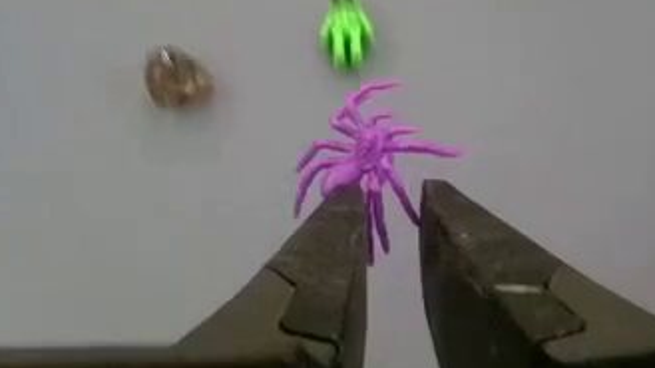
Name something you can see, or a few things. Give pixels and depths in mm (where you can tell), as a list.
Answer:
- small dark trinket (180, 74): 230 mm
- purple spider trinket (369, 156)
- green trinket (345, 30): 237 mm

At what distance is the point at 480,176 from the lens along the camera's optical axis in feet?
0.71

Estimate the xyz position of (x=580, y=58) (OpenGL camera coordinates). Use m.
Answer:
(0.094, 0.047, -0.237)

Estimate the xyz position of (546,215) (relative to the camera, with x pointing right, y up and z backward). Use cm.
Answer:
(6.9, -1.0, -20.8)

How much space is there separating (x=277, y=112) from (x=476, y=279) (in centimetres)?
16.7

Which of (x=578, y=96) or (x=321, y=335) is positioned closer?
(x=321, y=335)

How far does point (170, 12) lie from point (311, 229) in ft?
0.67

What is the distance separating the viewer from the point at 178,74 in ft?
0.76

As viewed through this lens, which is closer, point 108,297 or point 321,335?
point 321,335

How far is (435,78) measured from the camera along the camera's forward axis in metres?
0.24

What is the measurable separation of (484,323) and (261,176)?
153 millimetres

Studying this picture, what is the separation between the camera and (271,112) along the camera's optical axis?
0.771 ft

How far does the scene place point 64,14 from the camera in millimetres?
267

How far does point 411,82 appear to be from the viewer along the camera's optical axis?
23.7 centimetres

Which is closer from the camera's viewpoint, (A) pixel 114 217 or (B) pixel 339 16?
(A) pixel 114 217

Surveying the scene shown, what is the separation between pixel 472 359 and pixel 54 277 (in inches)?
6.54

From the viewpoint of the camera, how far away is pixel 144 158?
229mm

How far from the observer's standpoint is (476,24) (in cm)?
24.9
